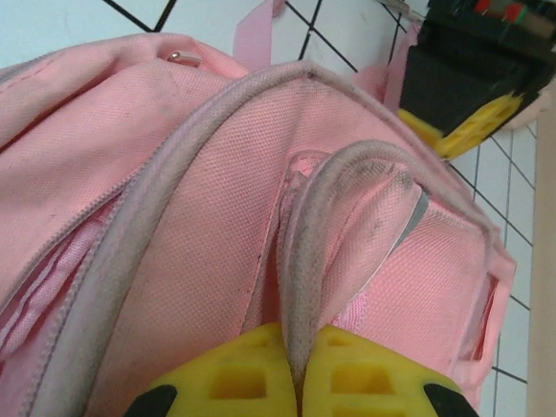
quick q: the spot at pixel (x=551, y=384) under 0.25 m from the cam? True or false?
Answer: False
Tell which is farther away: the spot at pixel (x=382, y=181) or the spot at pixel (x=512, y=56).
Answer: The spot at pixel (x=512, y=56)
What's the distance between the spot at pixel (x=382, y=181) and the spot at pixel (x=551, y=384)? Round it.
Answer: Approximately 0.59 m
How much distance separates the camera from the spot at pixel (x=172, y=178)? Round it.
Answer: Approximately 0.09 m
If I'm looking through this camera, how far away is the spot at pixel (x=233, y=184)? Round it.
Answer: Approximately 0.10 m
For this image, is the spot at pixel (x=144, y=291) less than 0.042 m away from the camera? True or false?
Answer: False
